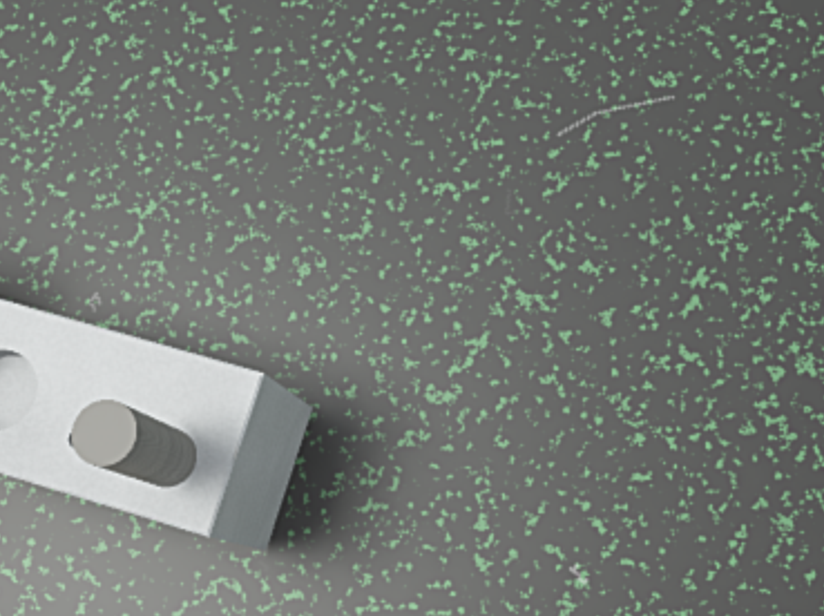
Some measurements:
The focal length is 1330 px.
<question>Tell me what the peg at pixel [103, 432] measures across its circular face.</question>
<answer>0.01 m</answer>
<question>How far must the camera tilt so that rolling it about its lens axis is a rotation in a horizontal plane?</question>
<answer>17 deg</answer>
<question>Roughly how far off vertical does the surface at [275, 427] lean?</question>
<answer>0 deg</answer>
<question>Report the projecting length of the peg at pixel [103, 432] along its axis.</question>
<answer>0.03 m</answer>
